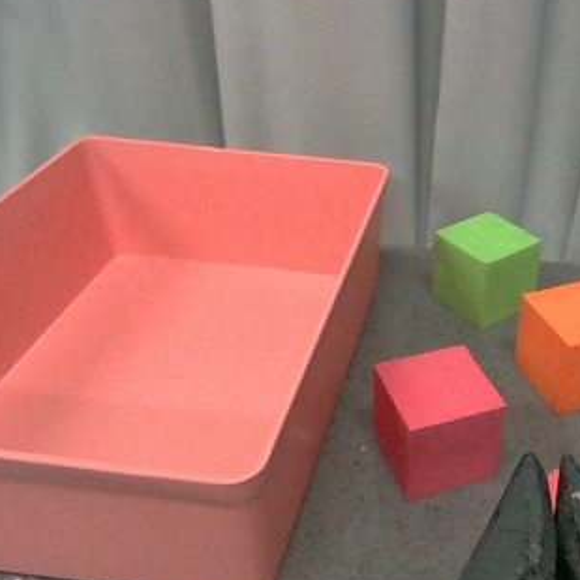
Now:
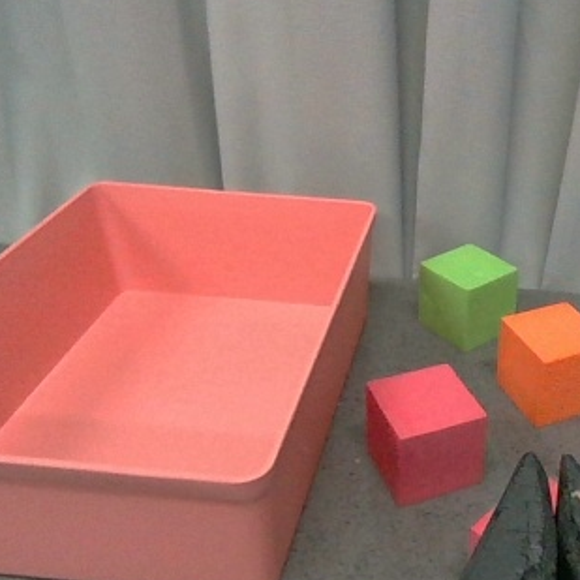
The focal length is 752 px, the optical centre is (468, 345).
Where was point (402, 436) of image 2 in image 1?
[412, 426]
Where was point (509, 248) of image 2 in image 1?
[531, 217]
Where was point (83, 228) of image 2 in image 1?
[72, 185]
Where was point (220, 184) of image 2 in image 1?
[221, 140]
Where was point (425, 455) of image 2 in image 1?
[436, 445]
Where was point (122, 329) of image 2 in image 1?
[115, 296]
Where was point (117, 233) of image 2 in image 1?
[110, 193]
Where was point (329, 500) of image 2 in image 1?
[331, 491]
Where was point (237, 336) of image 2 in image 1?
[237, 307]
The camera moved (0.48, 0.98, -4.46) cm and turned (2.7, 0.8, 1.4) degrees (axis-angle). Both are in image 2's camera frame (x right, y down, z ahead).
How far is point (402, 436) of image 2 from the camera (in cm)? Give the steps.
Match in image 1: (412, 426)
Lens distortion: small
With the camera's turn undone = (412, 426) rotated by (-2.7, -0.8, -1.4) degrees = (403, 464)
Parallax in y = 464 - 436 = 28 px
Pixels from centre = 464 - 345 = 119 px
Depth = (focal length × move down - pixels from centre × move ahead) / parallax = (752 × 0.98 - 119 × (-4.46)) / 28 = (736.96 - (-530.74)) / 28 = 1267.7 / 28 = 45.3 cm
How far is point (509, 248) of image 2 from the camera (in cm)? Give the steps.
Match in image 1: (531, 217)
Lens distortion: small
With the camera's turn undone = (531, 217) rotated by (-2.7, -0.8, -1.4) degrees = (517, 252)
Parallax in x = 517 - 509 = 8 px, too small to triangulate
Depth by eye ≈ 71.4 cm
